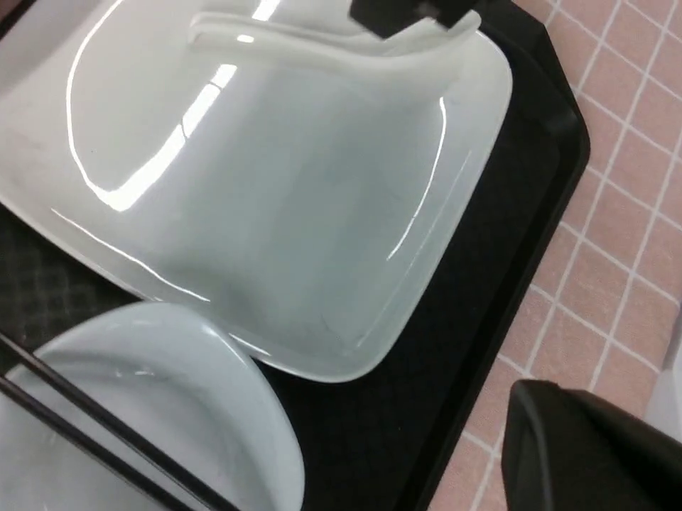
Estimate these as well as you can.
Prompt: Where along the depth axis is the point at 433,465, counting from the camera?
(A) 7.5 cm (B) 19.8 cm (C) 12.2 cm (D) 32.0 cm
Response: D

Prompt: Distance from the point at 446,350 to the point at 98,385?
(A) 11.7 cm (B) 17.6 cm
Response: B

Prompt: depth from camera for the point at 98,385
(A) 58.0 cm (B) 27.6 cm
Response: B

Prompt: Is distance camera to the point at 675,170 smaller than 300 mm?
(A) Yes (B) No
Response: B

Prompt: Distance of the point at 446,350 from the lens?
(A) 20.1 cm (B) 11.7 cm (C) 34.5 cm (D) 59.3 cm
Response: C

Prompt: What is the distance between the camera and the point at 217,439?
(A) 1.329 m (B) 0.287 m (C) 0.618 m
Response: B

